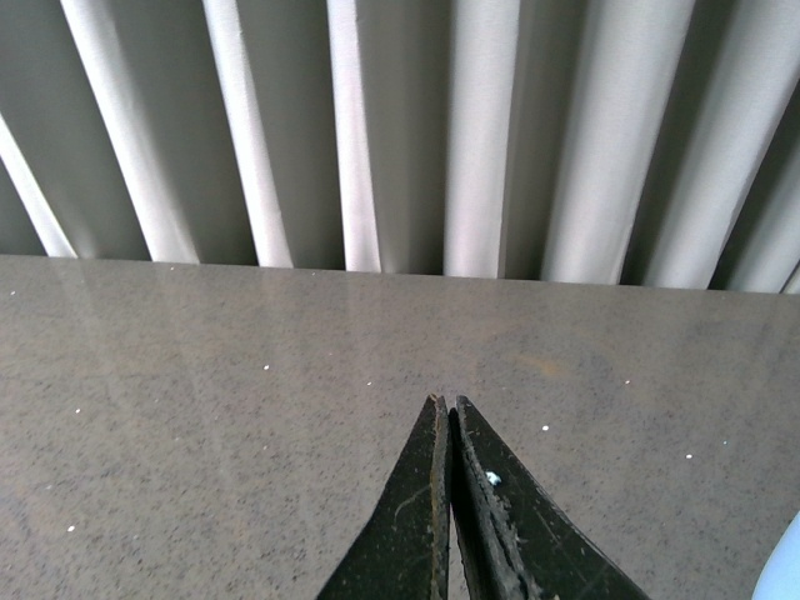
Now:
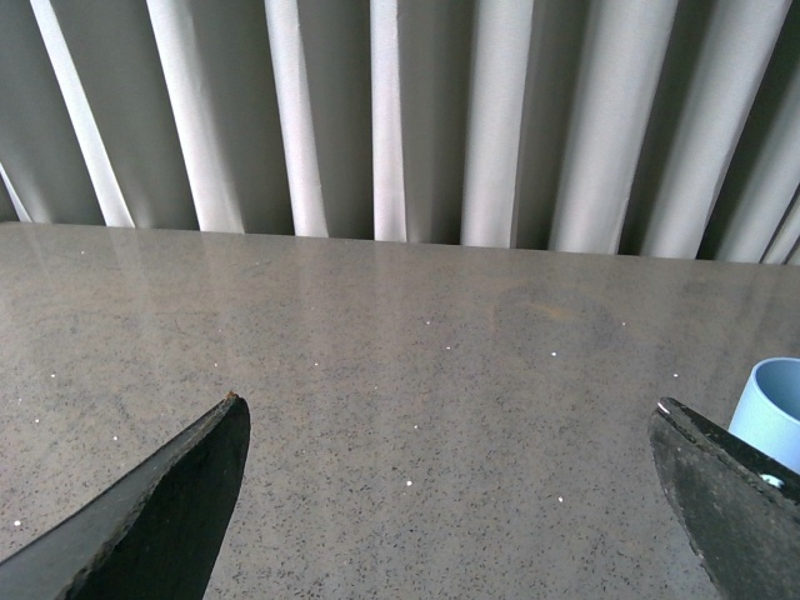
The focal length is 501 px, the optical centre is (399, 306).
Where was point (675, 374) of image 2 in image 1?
[688, 454]
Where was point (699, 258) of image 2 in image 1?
[712, 287]
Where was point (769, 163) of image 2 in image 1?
[796, 183]
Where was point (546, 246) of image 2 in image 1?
[539, 275]
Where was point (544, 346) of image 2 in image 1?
[534, 417]
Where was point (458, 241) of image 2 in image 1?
[440, 271]
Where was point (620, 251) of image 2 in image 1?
[622, 281]
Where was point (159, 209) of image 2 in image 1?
[103, 237]
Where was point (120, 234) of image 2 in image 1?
[59, 267]
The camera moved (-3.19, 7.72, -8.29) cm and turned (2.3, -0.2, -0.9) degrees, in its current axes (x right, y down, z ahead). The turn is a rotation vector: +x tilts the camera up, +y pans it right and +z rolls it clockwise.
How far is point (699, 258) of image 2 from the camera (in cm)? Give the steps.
Same point in image 1: (712, 287)
Lens distortion: small
Corrected for the turn = (712, 287) rotated by (-2.3, 0.2, 0.9) degrees = (714, 312)
Shift in y = 312 - 258 = 54 px
Pixels from centre = 312 - 306 = 6 px
Depth = (focal length × move down - pixels from centre × move ahead) / shift = (501 × 7.72 - 6 × (-8.29)) / 54 = (3867.72 - (-49.74)) / 54 = 3917.46 / 54 = 72.5 cm
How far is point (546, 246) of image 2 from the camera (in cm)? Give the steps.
Same point in image 1: (539, 275)
Lens distortion: small
Corrected for the turn = (539, 275) rotated by (-2.3, 0.2, 0.9) degrees = (541, 297)
Shift in y = 297 - 246 = 51 px
Pixels from centre = 297 - 306 = -9 px
Depth = (focal length × move down - pixels from centre × move ahead) / shift = (501 × 7.72 - (-9) × (-8.29)) / 51 = (3867.72 - 74.61) / 51 = 3793.11 / 51 = 74.4 cm
